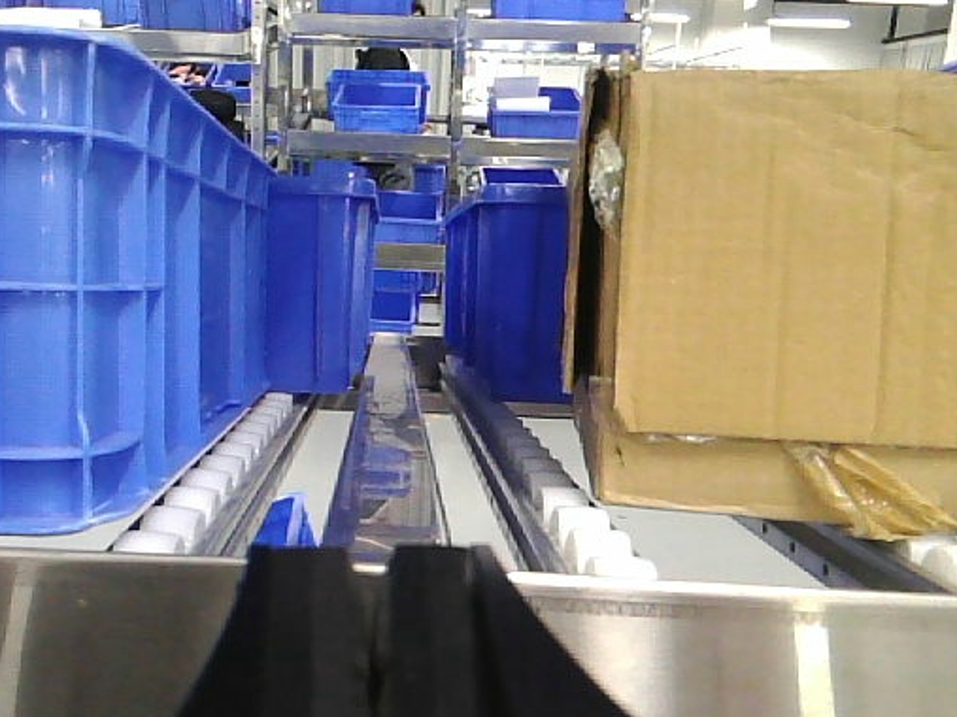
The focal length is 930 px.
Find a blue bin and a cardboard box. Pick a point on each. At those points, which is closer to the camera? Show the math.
Blue bin: pixel (14, 259), depth: about 30.2 cm
Cardboard box: pixel (786, 299), depth: about 40.0 cm
Depths: 30.2 < 40.0
Closer: blue bin
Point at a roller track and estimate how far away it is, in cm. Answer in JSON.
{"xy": [559, 506], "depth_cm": 42.3}
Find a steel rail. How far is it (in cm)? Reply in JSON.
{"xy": [748, 695], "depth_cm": 24.4}
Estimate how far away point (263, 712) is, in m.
0.079
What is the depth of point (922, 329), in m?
0.397
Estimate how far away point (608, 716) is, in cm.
7.7
